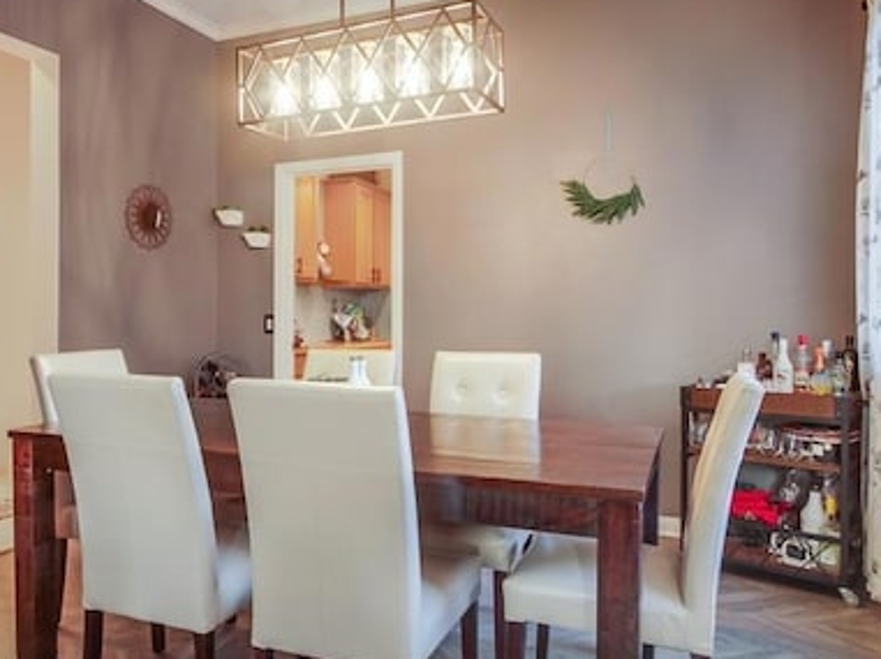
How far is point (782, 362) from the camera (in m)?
3.05
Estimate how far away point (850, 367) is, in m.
2.98
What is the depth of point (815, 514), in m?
2.93
